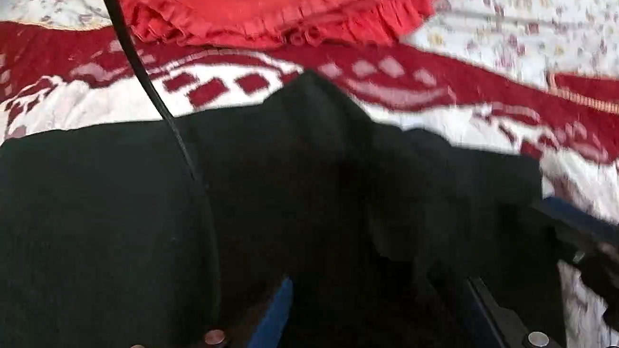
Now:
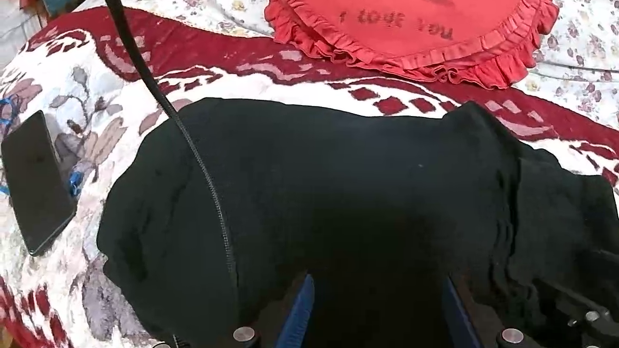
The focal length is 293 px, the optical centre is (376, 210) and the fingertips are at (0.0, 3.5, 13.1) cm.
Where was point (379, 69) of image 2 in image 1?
[212, 42]
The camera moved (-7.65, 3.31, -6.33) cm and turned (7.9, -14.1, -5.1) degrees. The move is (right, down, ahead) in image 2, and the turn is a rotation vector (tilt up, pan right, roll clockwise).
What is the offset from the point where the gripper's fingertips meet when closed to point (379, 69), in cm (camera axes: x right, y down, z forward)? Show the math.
In image 1: (212, 42)
Lens distortion: too large to triangulate
Depth ≈ 29.6 cm
Right of the camera ≈ 0.3 cm
Down from the camera ≈ -15.6 cm
From the fingertips = (right, down, depth) - fingertips = (0.3, -15.6, 29.6) - (0.0, 3.5, 13.1) = (0.3, -19.1, 16.5) cm
Would the fingertips close on that exact spot? no
